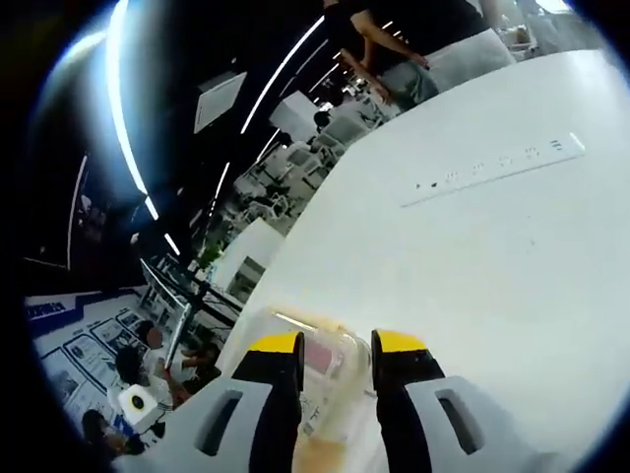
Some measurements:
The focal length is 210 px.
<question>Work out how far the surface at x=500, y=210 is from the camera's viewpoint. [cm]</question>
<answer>17.2 centimetres</answer>
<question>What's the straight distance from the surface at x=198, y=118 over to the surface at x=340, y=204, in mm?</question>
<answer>3174 millimetres</answer>
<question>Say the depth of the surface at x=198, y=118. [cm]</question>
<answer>221.0 centimetres</answer>
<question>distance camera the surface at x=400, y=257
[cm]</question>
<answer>25.0 centimetres</answer>
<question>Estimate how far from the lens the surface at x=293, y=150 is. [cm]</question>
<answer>298.8 centimetres</answer>
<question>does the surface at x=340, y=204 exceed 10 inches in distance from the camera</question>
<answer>yes</answer>
